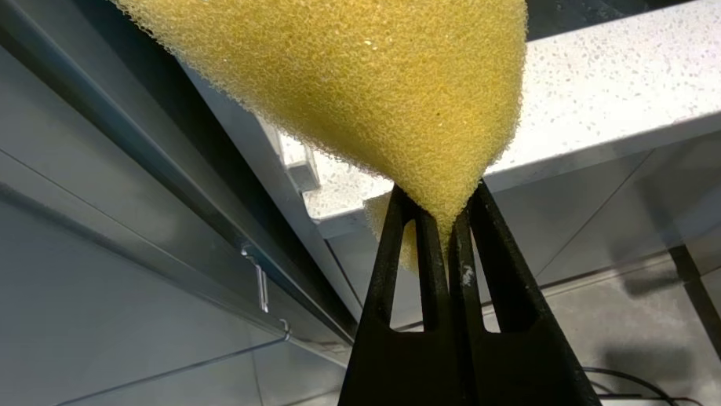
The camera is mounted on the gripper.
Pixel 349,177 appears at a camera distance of 37.6 centimetres.
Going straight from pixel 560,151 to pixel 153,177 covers 26.1 centimetres.
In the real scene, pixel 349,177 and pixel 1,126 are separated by 23.6 centimetres, point to point.
